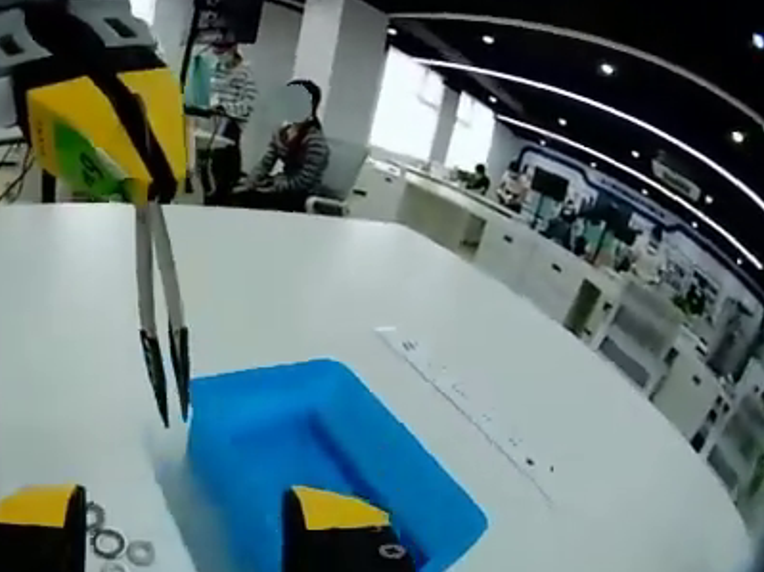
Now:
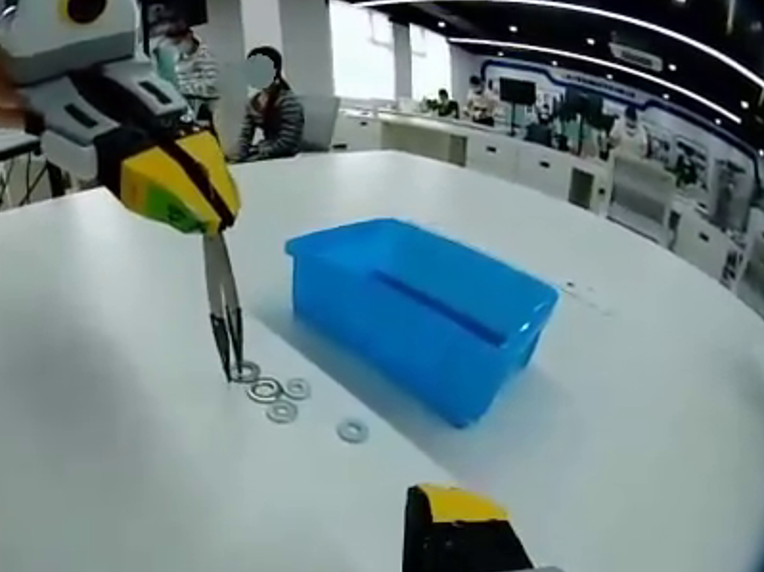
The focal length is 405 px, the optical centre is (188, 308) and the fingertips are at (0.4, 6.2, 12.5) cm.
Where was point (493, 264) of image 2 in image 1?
[428, 462]
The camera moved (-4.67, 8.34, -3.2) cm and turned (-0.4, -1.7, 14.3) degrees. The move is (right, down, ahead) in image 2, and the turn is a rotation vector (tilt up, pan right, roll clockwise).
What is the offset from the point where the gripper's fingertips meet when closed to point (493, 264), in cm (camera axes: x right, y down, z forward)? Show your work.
Match in image 1: (428, 462)
Lens distortion: too large to triangulate
Depth by eye ≈ 22.5 cm
Right of the camera ≈ 21.5 cm
Down from the camera ≈ -3.1 cm
From the fingertips = (right, down, depth) - fingertips = (21.5, -3.1, 22.5) - (0.4, 6.2, 12.5) = (21.1, -9.3, 10.0) cm
Between the fingers? no
